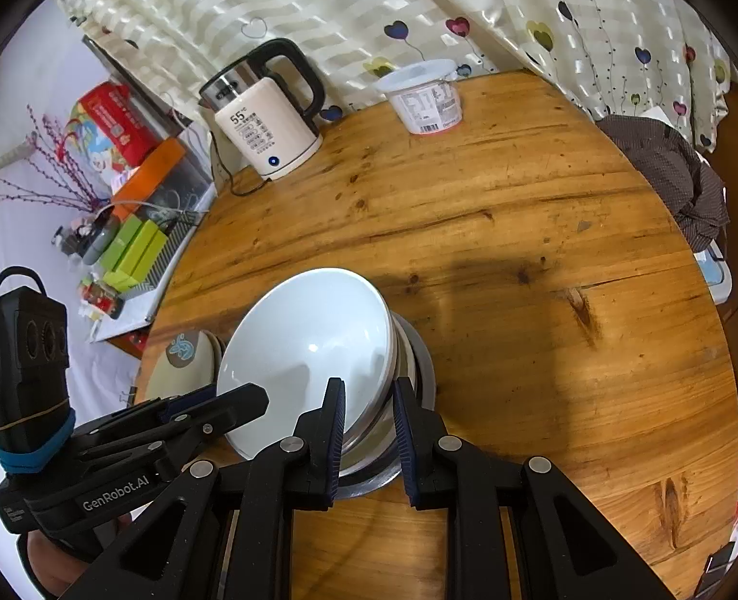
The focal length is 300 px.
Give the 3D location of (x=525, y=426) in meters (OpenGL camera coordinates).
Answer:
(0.096, -0.076, -0.150)

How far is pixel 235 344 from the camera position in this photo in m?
0.173

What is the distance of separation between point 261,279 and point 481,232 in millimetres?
256

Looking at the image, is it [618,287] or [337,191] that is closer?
[618,287]

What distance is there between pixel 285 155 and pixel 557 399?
1.728 ft

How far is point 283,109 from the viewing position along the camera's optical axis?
1.383ft

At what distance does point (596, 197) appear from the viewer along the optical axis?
0.201m

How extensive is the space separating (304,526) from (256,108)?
555 millimetres

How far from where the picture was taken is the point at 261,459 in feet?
0.226

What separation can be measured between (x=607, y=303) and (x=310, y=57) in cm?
60.3

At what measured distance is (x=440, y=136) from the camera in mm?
351

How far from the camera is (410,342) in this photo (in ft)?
0.548

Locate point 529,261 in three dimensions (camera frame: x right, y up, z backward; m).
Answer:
(0.125, 0.031, -0.205)

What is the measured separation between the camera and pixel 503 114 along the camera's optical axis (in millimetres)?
326

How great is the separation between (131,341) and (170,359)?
94.0 centimetres

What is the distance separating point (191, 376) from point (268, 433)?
198mm

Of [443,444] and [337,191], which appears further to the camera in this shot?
[337,191]

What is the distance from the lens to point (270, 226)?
0.409 metres

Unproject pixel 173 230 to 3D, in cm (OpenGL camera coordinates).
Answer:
(-47.9, 17.6, -60.1)

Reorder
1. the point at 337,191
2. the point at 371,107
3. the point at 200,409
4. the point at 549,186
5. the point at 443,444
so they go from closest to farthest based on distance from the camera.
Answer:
the point at 443,444 → the point at 200,409 → the point at 549,186 → the point at 337,191 → the point at 371,107

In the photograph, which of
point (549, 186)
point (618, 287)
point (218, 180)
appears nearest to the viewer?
point (618, 287)

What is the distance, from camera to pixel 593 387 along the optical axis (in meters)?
0.140

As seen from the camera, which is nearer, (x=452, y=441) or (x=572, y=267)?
(x=452, y=441)
